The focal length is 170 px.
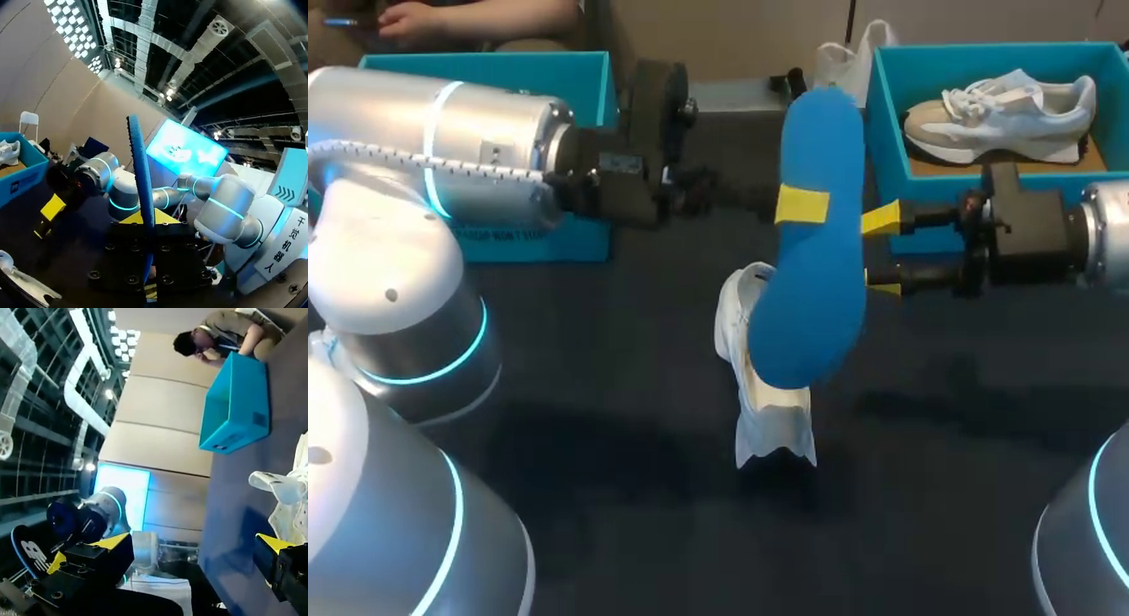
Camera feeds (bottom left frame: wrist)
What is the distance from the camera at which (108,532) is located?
342 mm

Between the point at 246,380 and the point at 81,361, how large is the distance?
216.89 inches

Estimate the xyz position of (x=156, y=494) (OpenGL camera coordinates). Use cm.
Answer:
(2.9, -37.8, -201.3)

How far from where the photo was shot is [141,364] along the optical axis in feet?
7.93

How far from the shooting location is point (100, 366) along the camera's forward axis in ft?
17.41

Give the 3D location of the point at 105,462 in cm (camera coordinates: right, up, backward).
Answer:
(-62.0, 0.2, -209.1)

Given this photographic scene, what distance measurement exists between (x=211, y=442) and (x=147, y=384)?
2.16 meters

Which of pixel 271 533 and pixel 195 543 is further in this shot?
pixel 195 543

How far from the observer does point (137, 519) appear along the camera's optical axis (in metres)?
1.89

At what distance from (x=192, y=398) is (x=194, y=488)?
1.34m

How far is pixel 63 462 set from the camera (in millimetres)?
5524

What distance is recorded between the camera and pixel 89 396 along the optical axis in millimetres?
5633

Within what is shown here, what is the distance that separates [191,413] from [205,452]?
60.7 centimetres

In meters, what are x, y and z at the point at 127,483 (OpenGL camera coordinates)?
(-0.308, -0.241, -1.952)

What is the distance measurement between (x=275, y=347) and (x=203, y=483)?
5.878 feet

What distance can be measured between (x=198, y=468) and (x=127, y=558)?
206.2cm

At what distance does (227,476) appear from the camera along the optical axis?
71.5 centimetres

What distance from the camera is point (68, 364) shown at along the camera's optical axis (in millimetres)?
4131

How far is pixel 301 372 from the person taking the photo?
0.27 m

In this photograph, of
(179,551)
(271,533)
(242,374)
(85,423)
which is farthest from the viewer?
(85,423)

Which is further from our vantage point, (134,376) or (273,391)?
(134,376)

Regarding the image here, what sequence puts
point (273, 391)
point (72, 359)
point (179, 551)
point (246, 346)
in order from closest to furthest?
point (273, 391) → point (246, 346) → point (179, 551) → point (72, 359)

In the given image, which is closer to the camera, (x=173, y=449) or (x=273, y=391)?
(x=273, y=391)
